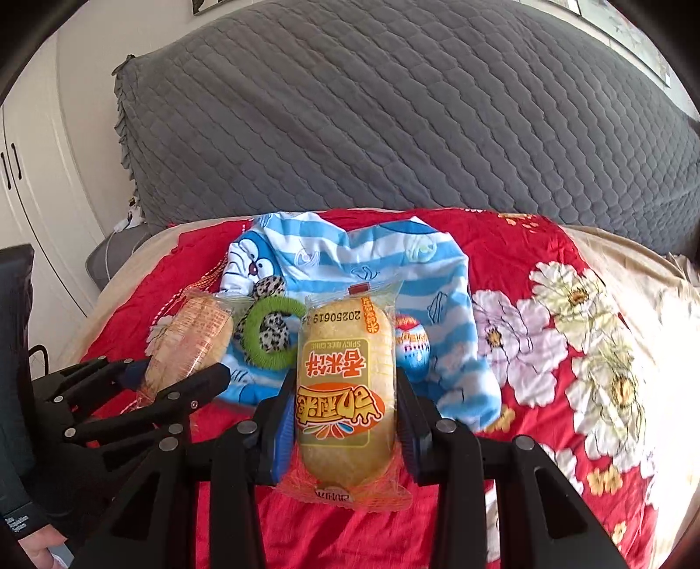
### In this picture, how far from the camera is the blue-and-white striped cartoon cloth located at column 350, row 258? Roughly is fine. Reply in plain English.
About 33 cm.

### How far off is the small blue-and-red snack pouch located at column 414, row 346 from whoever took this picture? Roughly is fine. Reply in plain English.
23 cm, roughly.

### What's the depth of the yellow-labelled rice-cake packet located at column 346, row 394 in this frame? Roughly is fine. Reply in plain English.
Around 9 cm.

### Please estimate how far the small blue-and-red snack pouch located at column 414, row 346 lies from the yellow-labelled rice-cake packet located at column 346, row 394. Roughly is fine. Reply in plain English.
Estimated: 15 cm.

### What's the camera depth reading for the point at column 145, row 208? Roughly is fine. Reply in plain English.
Somewhere near 62 cm.

